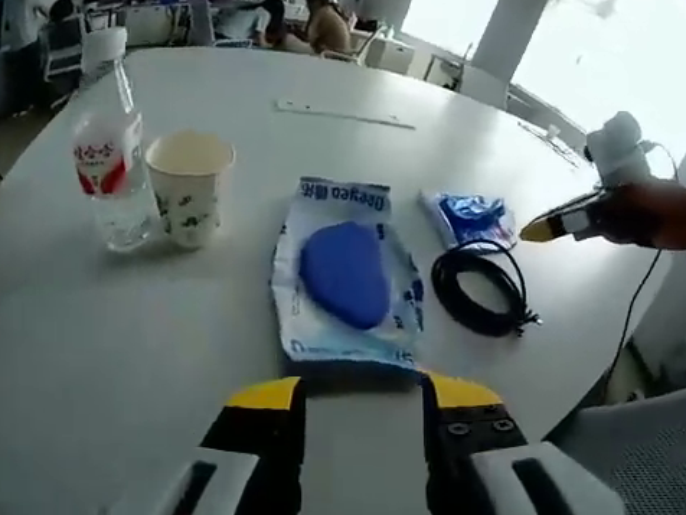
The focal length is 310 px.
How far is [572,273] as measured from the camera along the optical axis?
14.85 inches

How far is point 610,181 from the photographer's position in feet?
0.696

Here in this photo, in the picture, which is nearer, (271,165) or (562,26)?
(271,165)

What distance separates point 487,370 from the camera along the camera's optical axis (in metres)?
0.226

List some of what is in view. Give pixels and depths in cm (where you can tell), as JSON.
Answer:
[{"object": "wet wipes pack", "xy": [345, 277], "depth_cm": 24.6}, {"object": "tabletop", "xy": [68, 336]}, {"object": "water bottle", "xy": [111, 176]}, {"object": "blue tissue pack", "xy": [473, 218], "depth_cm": 35.2}, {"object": "coiled black cable", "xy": [480, 289]}]

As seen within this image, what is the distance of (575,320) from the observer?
0.984 feet

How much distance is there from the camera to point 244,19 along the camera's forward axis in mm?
1747

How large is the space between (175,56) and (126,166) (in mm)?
777

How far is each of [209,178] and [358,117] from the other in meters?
0.428

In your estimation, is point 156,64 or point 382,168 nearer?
point 382,168

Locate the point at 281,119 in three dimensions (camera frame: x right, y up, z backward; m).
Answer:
(-0.103, 0.224, -0.453)

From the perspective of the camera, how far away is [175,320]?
18.9 centimetres

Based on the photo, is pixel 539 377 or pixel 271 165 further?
pixel 271 165

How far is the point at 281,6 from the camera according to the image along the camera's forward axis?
6.254ft

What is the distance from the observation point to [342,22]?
2063mm

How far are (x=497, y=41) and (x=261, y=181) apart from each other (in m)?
3.258

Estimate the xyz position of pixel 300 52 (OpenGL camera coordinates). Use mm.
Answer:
(-383, 1681, -2090)

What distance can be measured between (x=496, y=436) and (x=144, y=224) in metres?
0.272
